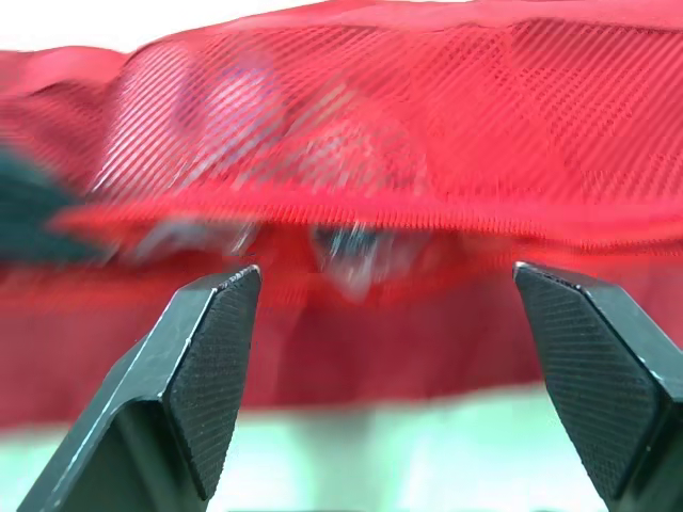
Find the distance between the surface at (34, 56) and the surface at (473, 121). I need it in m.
Approximately 0.18 metres.
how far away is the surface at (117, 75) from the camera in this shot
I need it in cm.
Somewhere near 16 centimetres.
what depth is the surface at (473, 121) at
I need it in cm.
Approximately 13 centimetres.
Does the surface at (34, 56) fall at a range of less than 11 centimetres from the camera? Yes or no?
no
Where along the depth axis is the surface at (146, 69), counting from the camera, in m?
It's 0.15 metres away.
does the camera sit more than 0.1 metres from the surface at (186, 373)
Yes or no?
no
